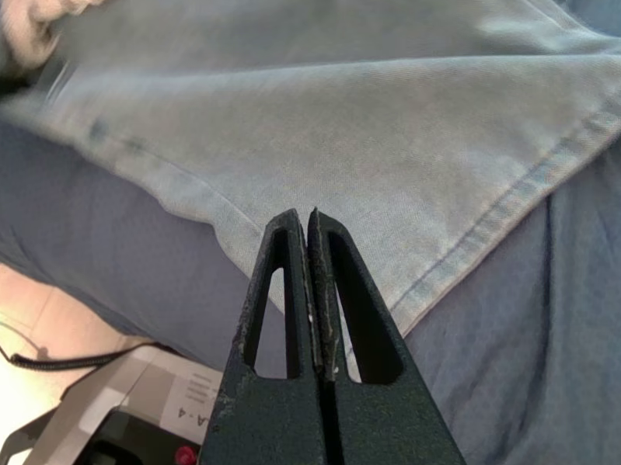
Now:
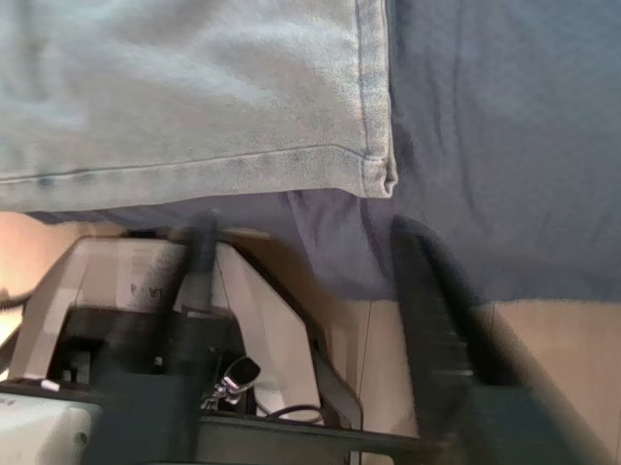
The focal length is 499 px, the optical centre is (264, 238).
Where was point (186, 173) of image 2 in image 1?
hidden
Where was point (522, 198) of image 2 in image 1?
out of view
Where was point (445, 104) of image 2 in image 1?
[616, 425]
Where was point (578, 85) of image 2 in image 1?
out of view
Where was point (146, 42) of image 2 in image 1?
hidden
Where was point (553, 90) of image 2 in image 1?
out of view
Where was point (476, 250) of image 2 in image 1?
out of view
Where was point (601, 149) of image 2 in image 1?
out of view
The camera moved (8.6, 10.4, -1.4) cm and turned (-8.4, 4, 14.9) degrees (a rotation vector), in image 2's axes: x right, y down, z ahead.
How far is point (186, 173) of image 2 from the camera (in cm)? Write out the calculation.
In image 1: hidden, so can't triangulate
Estimated depth: about 39.1 cm
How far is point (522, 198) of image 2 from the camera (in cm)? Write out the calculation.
In image 1: out of view, so can't triangulate
Estimated depth: about 34.2 cm
